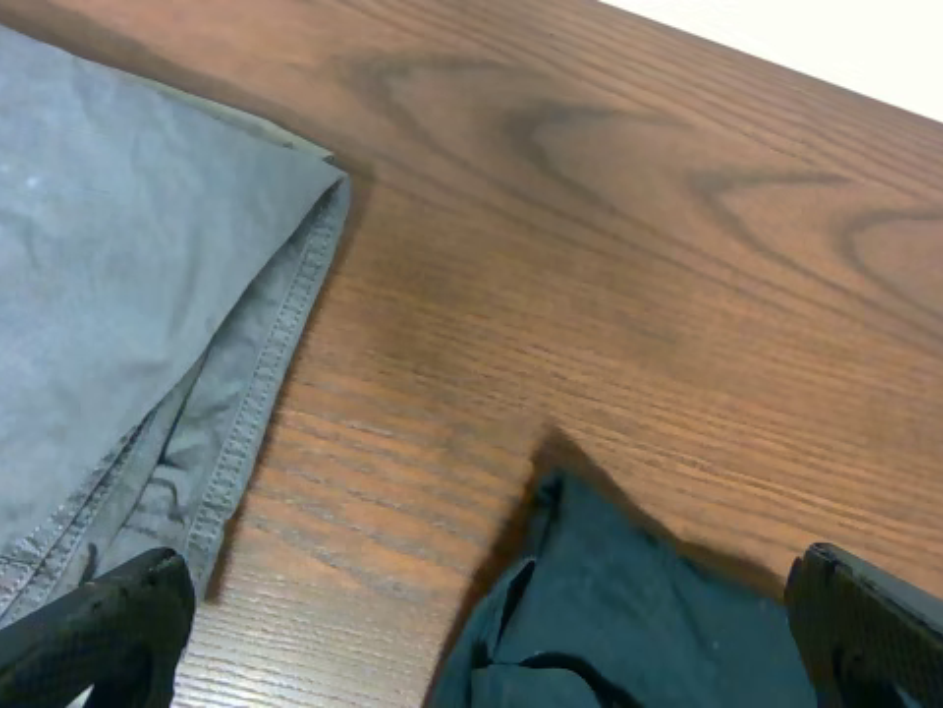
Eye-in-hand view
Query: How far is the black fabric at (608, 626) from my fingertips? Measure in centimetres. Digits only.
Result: 23.2
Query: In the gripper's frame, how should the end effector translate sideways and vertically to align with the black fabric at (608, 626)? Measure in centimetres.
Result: 5.5 to the right, 17.4 down
